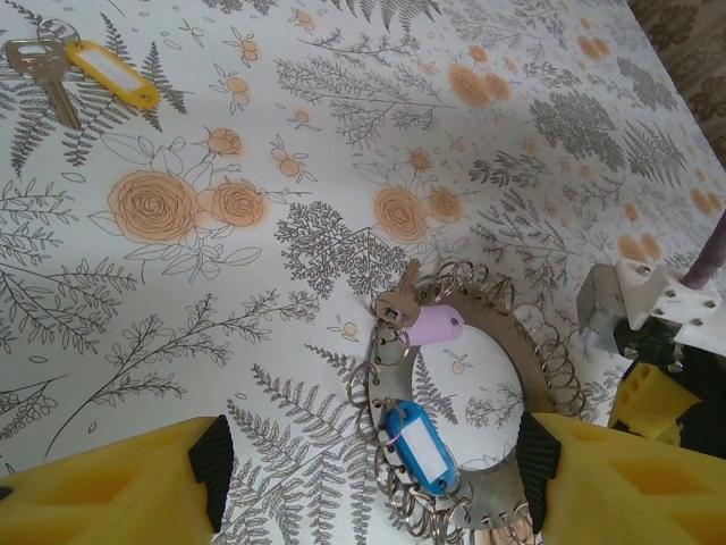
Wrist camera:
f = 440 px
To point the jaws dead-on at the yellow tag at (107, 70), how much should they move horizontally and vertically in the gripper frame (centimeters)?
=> To center the yellow tag at (107, 70) on the tool axis, the gripper moves 13.8 cm to the left and 6.7 cm up.
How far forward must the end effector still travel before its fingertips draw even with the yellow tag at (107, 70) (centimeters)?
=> 18.1 cm more.
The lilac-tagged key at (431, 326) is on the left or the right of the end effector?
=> Hmm, right.
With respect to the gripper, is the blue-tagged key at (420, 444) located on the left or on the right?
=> It's right for the blue-tagged key at (420, 444).
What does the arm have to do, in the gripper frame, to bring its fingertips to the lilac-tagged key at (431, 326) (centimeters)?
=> Using the gripper's own axes, the move from the fingertips to the lilac-tagged key at (431, 326) is 3.6 cm to the right, 7.1 cm down and 15.3 cm forward.
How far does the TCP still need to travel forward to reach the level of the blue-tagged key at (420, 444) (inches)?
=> About 3.7 in, forward only.
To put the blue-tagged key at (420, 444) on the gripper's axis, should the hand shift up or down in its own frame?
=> In the gripper frame, pointing straight at the blue-tagged key at (420, 444) requires the gripper to move down.
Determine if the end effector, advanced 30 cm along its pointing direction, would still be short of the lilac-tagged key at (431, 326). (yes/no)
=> No.
